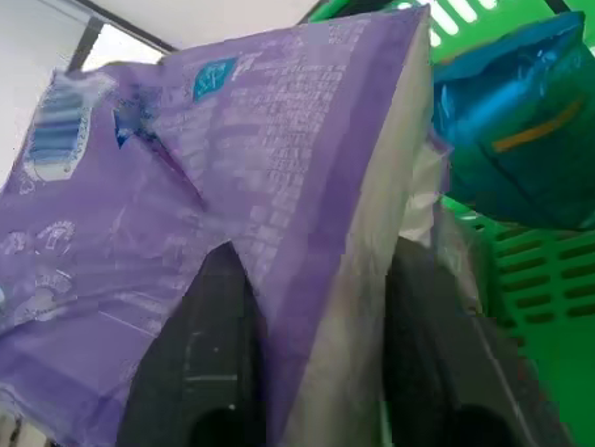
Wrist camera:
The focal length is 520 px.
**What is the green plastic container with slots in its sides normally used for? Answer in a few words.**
Holding or carrying items

**How far apart, point to point, are the flat lavender-purple tissue packet at (202, 239) and point (220, 57)? Tell me briefly.**
Roughly 54mm in a straight line.

**How far does point (34, 233) lie from the point of view of this shot? Answer in a sentence.**
The camera is 136mm from point (34, 233).

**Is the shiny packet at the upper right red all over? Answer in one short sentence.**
No, it is mostly blue-teal.

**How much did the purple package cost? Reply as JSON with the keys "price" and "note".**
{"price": null, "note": "The photo can't show what the package cost."}

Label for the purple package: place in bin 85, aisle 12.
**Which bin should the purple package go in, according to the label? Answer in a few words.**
Bin 85

